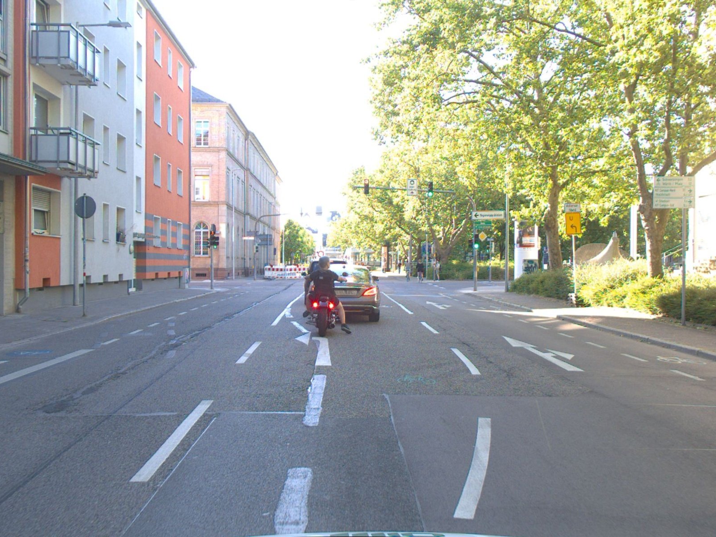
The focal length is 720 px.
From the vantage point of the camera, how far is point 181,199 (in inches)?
1546

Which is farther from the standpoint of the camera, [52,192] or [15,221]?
[52,192]

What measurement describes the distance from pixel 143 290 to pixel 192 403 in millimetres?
25561

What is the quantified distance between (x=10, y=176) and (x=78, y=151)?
2092 mm

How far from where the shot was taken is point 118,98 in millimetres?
27772

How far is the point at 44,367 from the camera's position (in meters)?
11.1

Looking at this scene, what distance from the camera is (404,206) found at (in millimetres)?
68393

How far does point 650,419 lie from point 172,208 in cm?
3251

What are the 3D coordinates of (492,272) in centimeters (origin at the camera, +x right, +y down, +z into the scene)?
(1167, 36, 6290)

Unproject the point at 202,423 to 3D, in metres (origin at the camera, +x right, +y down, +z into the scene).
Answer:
(-1.49, 1.42, 6.91)

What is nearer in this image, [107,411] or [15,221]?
[107,411]

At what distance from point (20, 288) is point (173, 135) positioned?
1936cm

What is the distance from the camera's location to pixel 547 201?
31616 mm

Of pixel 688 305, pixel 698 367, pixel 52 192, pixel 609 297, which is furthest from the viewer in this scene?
pixel 609 297

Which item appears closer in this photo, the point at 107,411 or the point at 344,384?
the point at 107,411

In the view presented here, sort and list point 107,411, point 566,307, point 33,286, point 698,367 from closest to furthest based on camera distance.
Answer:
point 107,411 < point 698,367 < point 33,286 < point 566,307

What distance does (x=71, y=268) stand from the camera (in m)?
23.0

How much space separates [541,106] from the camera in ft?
100

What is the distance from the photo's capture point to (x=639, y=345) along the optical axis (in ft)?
48.3

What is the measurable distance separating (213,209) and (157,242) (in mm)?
23957

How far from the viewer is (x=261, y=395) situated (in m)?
8.32

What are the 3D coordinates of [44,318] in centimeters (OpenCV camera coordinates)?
(-824, 125, 1890)

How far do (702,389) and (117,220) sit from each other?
23.2 meters
